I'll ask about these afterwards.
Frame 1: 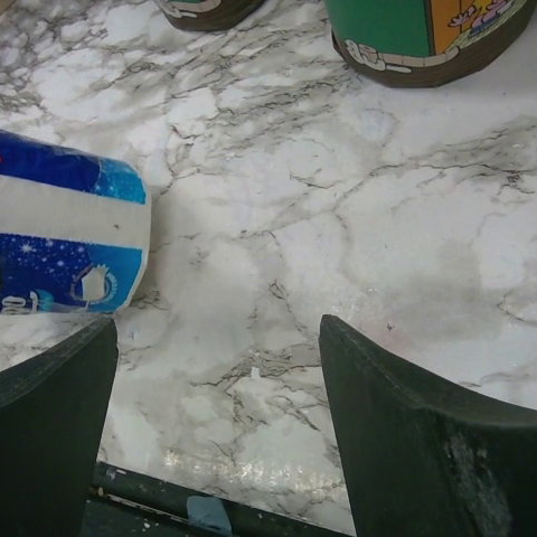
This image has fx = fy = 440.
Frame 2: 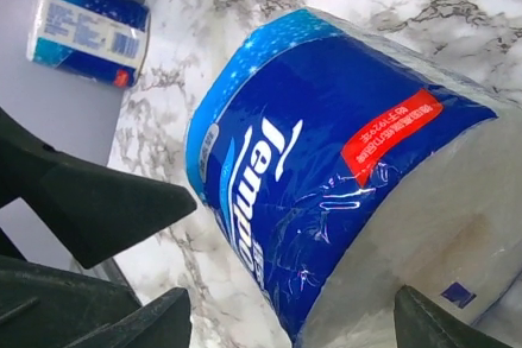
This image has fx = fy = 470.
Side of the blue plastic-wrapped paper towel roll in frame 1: left.
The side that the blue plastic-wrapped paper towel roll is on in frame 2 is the right.
